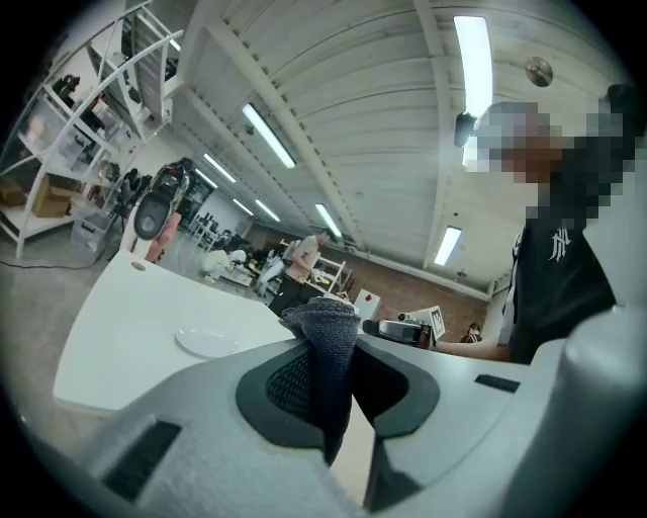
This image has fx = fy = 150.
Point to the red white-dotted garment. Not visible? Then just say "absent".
absent
